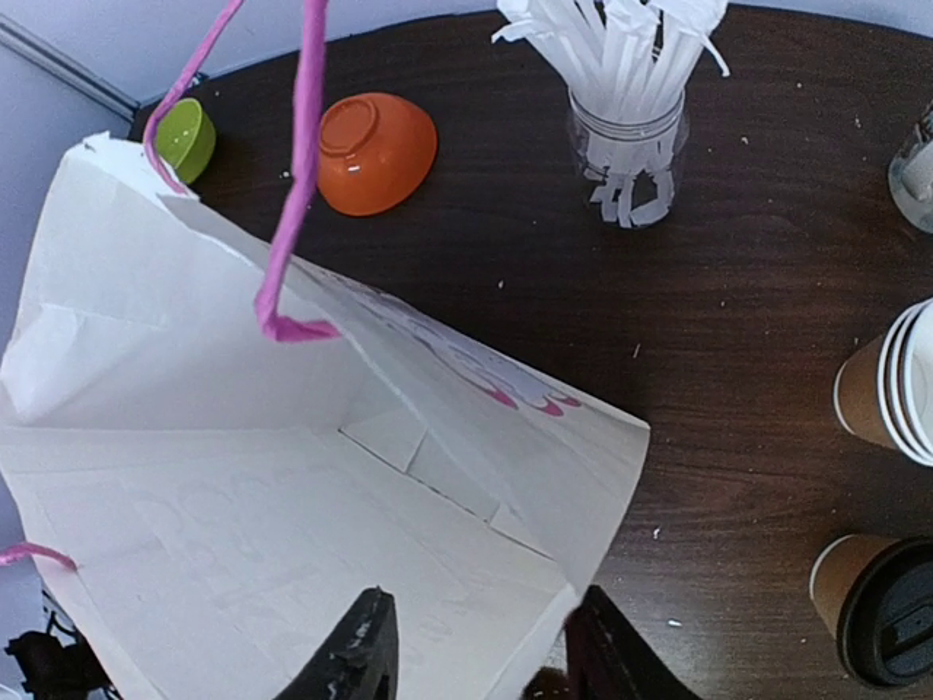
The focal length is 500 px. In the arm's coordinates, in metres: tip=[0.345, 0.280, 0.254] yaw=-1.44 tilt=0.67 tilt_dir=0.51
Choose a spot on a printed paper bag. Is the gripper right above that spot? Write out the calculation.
Printed paper bag: at (231, 480)
Where the gripper would land: (581, 495)
Gap right in the picture ≈ -0.147 m
Gap up in the picture ≈ 0.017 m
Picture right, in the arm's axes = (cos(yaw), sin(yaw)) = (cos(-1.44), sin(-1.44)) = (0.130, -0.991)
Picture up, in the arm's axes = (-sin(yaw), cos(yaw)) = (0.991, 0.130)
Move = gap right × picture right + gap up × picture up = -0.147 × (0.130, -0.991) + 0.017 × (0.991, 0.130) = (-0.002, 0.148) m
Target = tip + move = (0.345, 0.280) + (-0.002, 0.148) = (0.343, 0.428) m
Length of the move = √((-0.002)² + 0.148²) = 0.148 m
Lined up (within 0.02 m)? 0.148 ≥ 0.02, so no
